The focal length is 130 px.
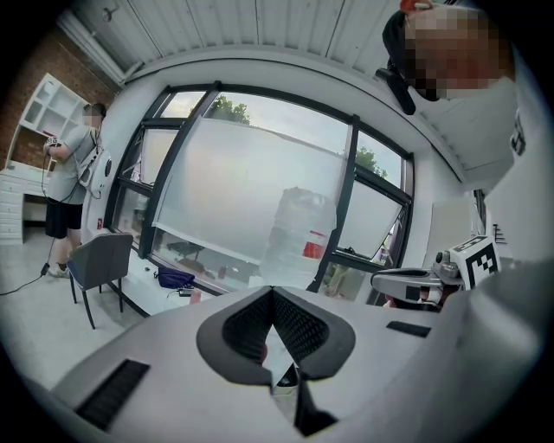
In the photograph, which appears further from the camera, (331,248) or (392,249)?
(392,249)

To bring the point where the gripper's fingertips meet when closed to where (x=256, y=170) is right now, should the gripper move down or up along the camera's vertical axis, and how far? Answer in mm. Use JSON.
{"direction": "up", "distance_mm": 522}

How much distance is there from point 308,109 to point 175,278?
213.3 cm

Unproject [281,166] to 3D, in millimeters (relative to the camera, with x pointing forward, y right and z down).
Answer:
(1133, 49, -505)

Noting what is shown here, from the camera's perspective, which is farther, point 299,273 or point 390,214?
point 390,214

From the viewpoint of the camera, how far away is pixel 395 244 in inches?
47.38

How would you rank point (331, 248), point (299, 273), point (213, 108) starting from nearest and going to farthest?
point (299, 273) < point (331, 248) < point (213, 108)

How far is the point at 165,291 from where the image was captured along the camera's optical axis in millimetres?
769

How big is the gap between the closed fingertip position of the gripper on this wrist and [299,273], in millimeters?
400

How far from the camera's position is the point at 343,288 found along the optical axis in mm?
1268

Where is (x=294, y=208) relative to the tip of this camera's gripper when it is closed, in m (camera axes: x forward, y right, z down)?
(0.385, 0.062, -0.107)

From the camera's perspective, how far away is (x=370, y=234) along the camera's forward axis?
1.297 meters

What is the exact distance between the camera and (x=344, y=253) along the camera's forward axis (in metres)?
1.079

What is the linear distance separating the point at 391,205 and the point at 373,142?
78.9cm

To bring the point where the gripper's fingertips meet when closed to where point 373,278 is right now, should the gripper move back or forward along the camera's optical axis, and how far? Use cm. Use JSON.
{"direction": "forward", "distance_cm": 5.7}

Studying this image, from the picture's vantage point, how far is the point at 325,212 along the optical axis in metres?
0.496

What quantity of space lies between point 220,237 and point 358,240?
142.5 cm

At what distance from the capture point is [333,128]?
46.95 inches

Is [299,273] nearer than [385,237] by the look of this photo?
Yes

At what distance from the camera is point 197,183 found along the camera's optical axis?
110.0 cm

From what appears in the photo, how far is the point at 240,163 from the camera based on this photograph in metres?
1.118

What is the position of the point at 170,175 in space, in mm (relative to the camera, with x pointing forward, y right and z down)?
(1076, -1068, -477)

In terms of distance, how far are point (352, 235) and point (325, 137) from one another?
1.087 metres

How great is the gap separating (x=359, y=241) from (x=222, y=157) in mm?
1679

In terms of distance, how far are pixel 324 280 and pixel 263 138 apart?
5.116ft

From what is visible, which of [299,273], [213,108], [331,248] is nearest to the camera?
[299,273]

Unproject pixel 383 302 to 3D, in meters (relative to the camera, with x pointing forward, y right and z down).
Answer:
(1.065, 1.185, 0.888)
